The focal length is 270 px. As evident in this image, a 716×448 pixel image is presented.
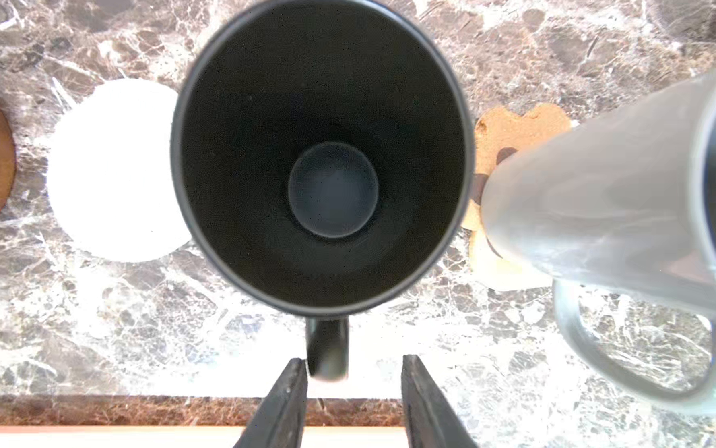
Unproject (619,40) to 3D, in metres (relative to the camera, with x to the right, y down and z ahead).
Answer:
(0.196, -0.129, 0.202)

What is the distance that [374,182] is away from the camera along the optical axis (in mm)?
176

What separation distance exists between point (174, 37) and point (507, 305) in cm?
28.8

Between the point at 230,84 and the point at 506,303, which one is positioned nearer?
the point at 230,84

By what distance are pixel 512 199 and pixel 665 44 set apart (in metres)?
0.19

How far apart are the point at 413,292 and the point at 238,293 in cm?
11.9

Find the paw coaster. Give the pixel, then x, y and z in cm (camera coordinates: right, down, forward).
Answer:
(520, 123), at (11.4, -6.6, 19.0)

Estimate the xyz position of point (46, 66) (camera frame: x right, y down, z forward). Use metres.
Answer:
(-0.203, -0.096, 0.172)

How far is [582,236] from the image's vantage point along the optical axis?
4.41 inches

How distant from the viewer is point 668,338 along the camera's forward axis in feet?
0.67

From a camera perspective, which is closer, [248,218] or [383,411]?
[248,218]

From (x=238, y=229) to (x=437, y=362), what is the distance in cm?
16.3

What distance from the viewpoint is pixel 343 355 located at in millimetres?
93

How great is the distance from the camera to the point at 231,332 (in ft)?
0.59

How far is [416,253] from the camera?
9.1cm

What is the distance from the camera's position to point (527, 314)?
0.20 meters

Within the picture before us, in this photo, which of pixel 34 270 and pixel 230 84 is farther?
pixel 34 270

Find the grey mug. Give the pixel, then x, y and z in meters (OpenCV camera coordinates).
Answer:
[595, 195], at (0.089, -0.010, 0.103)

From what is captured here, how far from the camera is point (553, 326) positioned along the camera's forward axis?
19.8cm
